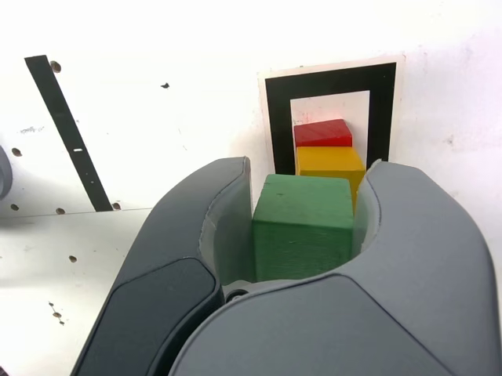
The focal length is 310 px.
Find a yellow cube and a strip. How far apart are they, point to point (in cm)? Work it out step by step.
Yellow cube: at (316, 160), depth ≈ 19.9 cm
Strip: at (39, 66), depth ≈ 24.7 cm
Offset across the image ≈ 23.0 cm
Depth offset = 24.7 − 19.9 = 4.8 cm
Total distance = √(offset across the image² + depth offset²) = √(23.0² + 4.8²) = 23.5 cm
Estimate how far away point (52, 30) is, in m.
0.233
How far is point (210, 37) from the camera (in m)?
0.226
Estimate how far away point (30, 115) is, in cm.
26.9
